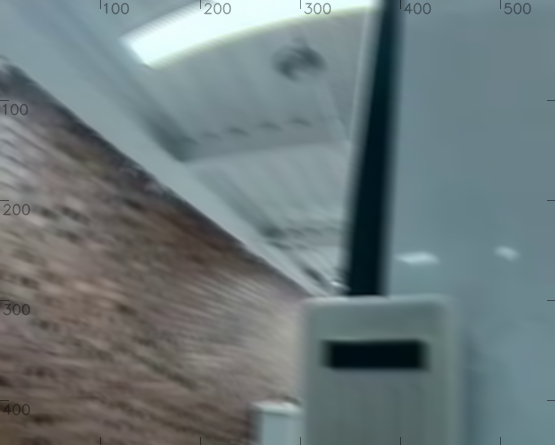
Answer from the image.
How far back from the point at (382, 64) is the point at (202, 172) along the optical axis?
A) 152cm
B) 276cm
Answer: B
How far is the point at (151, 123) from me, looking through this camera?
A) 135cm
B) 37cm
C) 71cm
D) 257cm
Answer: D
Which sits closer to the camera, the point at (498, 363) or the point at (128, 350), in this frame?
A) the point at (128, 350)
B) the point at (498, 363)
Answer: B
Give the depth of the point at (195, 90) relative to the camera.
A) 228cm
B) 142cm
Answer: A
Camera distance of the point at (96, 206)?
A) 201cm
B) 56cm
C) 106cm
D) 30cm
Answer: A
